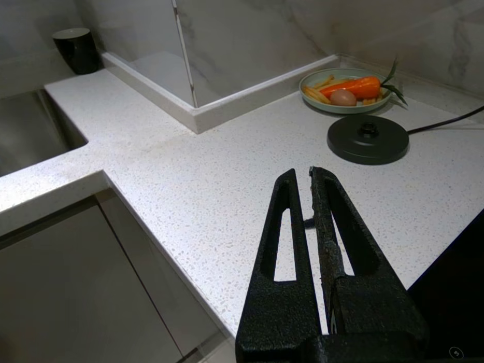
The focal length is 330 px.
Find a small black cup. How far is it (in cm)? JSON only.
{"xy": [74, 42], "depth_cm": 79.0}
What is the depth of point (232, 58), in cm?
60.2
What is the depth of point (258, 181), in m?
0.504
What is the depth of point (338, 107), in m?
0.622
